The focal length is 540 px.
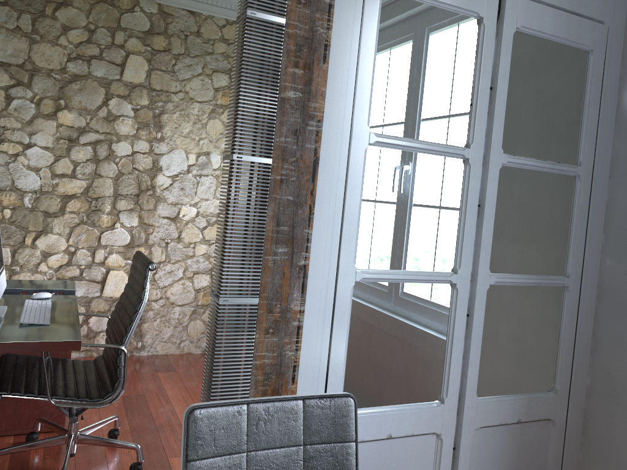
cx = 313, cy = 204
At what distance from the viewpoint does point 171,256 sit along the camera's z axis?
14.4 feet

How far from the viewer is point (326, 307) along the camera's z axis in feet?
5.43

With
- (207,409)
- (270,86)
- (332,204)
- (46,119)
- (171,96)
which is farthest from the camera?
(171,96)

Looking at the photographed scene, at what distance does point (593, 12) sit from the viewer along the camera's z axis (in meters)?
2.07

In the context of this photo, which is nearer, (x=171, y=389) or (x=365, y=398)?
(x=365, y=398)

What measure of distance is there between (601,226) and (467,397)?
0.88 meters

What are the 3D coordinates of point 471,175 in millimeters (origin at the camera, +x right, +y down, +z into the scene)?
(541, -101, 1861)

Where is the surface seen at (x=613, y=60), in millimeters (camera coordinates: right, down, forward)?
(1181, -568, 2131)

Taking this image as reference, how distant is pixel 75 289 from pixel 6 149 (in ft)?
4.64

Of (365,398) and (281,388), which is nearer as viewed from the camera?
(281,388)

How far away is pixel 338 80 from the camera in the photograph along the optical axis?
5.34 ft

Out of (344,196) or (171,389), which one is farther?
(171,389)

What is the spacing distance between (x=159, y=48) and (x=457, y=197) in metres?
3.18

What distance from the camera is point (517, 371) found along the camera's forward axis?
79.7 inches

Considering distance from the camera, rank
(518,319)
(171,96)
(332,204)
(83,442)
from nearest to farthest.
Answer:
1. (332,204)
2. (518,319)
3. (83,442)
4. (171,96)

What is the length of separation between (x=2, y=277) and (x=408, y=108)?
6.77ft

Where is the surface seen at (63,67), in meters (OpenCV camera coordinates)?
(-1.84, -1.01, 3.98)

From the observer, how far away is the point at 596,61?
82.3 inches

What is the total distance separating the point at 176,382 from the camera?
382 centimetres

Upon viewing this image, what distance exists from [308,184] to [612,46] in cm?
141

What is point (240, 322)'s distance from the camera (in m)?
1.52

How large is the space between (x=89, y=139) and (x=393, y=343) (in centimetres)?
316

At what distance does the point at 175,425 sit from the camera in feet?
10.3
